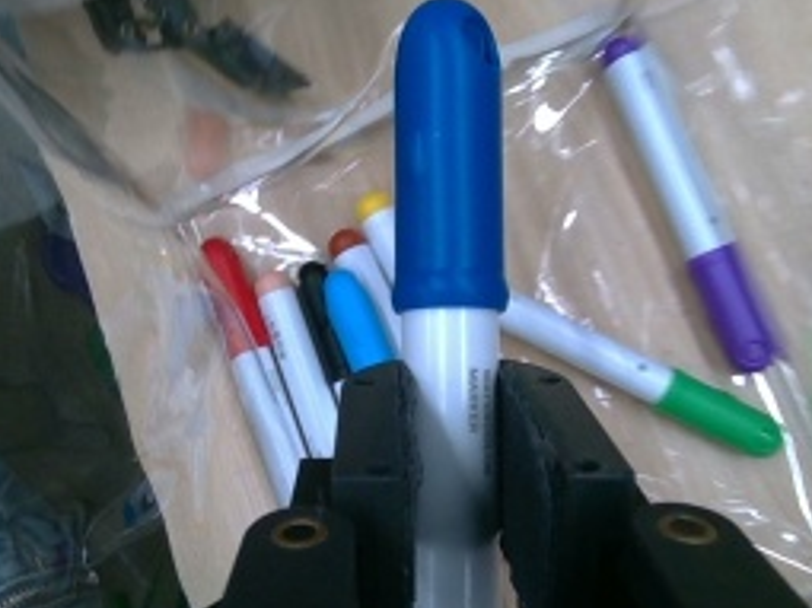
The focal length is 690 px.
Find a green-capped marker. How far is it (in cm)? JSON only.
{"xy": [648, 377], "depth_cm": 24.7}
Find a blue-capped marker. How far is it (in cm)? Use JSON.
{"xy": [450, 163], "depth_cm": 10.6}
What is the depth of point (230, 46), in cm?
28.3
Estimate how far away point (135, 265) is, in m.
0.276
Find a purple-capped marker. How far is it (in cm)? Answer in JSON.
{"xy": [686, 186], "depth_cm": 25.2}
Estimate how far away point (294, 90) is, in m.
0.280
